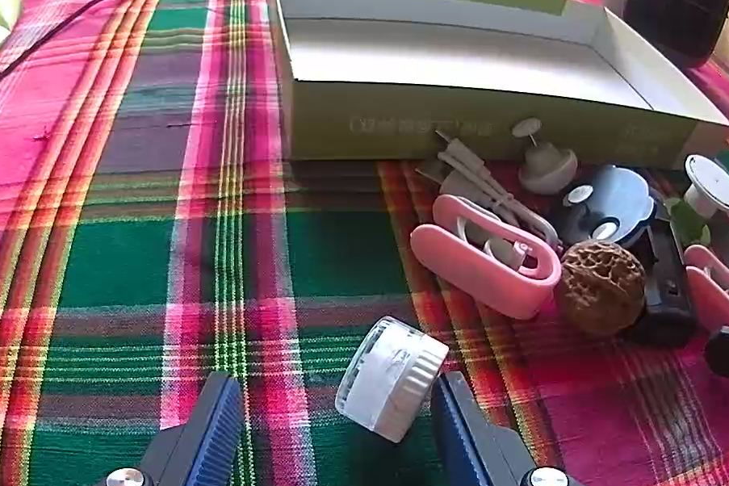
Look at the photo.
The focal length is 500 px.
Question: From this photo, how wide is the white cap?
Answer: around 1.9cm

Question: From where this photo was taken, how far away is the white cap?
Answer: around 10.6cm

